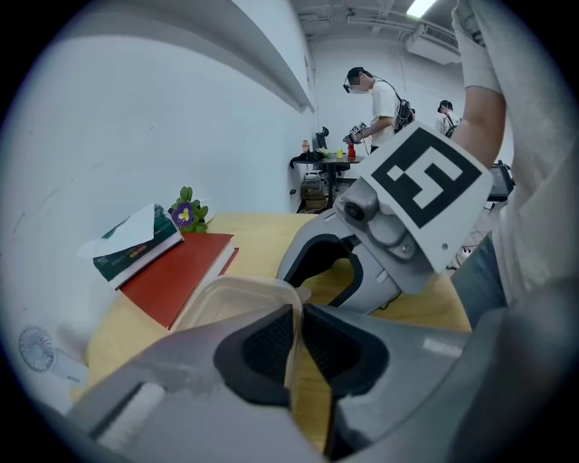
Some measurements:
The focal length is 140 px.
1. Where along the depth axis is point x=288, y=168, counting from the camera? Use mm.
1285mm
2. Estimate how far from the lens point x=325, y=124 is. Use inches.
84in
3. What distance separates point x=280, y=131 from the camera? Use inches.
39in
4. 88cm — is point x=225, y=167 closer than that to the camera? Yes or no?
Yes
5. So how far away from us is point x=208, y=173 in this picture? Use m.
0.42m
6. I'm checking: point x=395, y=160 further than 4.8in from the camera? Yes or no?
No
